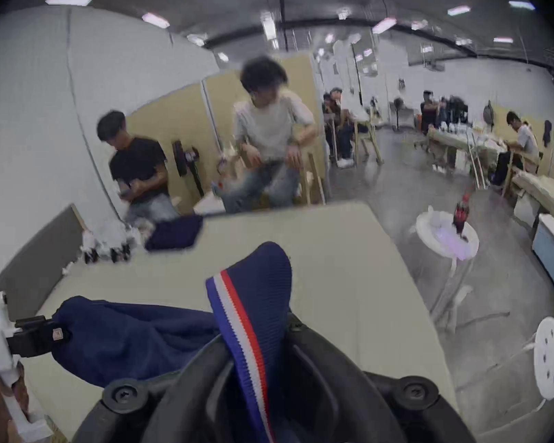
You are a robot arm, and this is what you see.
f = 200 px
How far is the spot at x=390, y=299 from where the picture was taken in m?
0.4 meters
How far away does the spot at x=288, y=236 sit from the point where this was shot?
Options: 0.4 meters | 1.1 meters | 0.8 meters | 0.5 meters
0.8 meters
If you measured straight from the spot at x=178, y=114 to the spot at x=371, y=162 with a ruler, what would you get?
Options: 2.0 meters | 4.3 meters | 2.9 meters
2.9 meters
